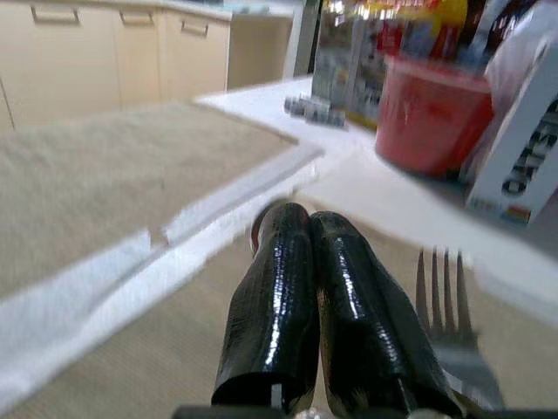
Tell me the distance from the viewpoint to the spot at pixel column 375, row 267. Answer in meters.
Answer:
0.074 m
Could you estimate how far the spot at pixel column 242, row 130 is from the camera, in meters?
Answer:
0.342 m
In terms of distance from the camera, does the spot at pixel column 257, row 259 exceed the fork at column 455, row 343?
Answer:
No
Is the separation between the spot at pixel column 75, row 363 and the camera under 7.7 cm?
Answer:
No
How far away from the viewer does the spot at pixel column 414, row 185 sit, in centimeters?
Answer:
29.2 cm
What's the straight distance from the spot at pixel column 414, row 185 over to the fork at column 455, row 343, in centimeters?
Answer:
16.8 cm
